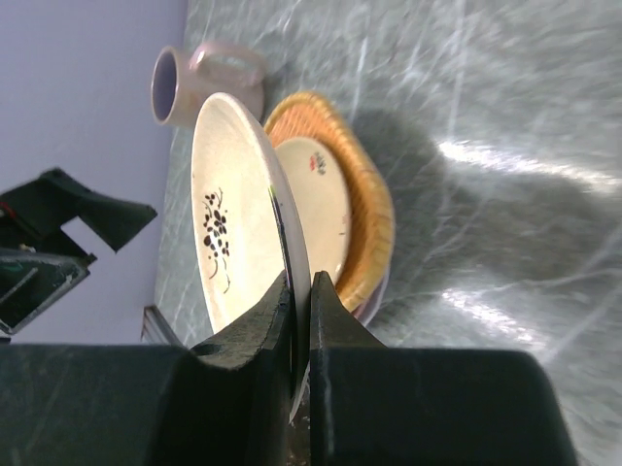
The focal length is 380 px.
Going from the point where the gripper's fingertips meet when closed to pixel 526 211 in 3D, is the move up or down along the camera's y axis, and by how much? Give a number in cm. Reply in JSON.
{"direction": "up", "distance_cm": 3.2}

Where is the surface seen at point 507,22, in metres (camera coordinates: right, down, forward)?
(0.132, -0.145, 0.262)

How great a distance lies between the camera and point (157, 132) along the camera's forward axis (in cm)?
74.4

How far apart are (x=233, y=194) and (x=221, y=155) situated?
0.02 meters

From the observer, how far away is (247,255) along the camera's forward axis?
8.35 inches

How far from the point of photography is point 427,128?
12.30 inches

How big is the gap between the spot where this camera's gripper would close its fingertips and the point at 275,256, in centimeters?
4.0

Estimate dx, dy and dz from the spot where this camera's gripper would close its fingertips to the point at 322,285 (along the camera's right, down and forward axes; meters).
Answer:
(0.007, -0.001, -0.028)

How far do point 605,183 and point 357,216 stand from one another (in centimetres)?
15.6

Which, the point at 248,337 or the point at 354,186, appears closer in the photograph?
the point at 248,337

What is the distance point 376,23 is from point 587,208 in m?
0.24

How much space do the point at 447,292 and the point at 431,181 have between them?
9.1 cm

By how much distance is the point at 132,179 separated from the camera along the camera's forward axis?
743 millimetres

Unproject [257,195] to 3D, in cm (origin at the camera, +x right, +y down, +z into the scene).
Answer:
(-3.0, -1.8, 18.9)

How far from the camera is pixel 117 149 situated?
710 millimetres

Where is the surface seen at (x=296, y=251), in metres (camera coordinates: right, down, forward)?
(-0.007, 0.006, 0.118)

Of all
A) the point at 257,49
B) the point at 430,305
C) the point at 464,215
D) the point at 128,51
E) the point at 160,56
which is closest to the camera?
the point at 464,215

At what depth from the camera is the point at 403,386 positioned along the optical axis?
0.103 feet

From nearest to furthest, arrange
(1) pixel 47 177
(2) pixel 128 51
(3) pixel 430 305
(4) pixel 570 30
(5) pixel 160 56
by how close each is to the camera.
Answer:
(4) pixel 570 30, (3) pixel 430 305, (1) pixel 47 177, (5) pixel 160 56, (2) pixel 128 51

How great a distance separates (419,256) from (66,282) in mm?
274

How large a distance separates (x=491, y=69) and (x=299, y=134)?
161 mm

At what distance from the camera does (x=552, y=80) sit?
9.55 inches

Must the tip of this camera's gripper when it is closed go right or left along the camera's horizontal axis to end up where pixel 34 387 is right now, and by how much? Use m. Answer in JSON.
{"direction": "left", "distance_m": 0.018}

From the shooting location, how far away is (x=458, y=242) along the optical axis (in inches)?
11.56

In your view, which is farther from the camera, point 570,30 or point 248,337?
point 570,30

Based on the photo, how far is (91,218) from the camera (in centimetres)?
37.2

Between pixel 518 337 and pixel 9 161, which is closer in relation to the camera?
pixel 518 337
